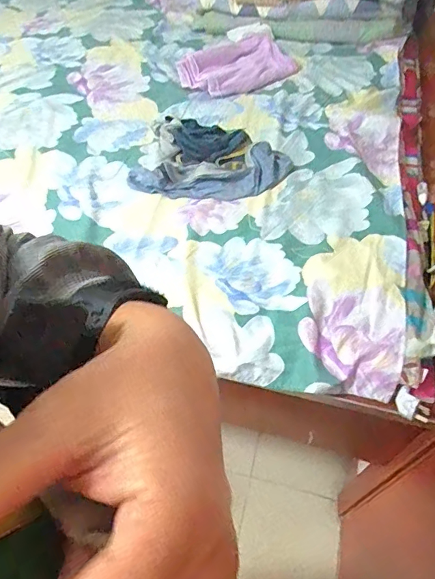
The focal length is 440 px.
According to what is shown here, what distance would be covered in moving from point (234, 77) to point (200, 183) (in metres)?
0.458

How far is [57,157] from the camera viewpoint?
106.7 centimetres

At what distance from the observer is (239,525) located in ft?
3.990

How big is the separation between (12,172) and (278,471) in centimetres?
107.3

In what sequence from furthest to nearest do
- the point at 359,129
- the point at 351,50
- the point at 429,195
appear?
the point at 351,50, the point at 359,129, the point at 429,195

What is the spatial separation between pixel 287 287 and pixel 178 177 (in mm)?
408

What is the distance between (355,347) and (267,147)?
556mm

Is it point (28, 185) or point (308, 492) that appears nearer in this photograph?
point (28, 185)

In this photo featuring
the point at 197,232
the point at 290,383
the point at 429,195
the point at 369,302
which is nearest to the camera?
the point at 290,383

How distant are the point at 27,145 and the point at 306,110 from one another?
29.40 inches

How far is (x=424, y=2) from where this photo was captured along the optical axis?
1.520 metres

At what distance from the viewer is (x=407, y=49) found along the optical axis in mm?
1534

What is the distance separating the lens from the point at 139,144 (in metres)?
1.126

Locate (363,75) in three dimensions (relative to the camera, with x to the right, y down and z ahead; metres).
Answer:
(0.445, -0.657, 1.350)

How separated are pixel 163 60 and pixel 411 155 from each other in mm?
799

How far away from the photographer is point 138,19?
1.512 meters

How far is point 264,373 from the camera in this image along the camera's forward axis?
0.745m

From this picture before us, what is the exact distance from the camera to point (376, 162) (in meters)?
1.086

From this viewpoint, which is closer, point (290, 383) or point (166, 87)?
point (290, 383)

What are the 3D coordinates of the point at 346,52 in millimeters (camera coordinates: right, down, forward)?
(420, -771, 1432)

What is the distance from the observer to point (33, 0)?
5.435 feet

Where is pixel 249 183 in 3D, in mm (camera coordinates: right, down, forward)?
(74, -244, 1016)

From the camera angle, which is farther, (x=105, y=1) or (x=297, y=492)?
(x=105, y=1)
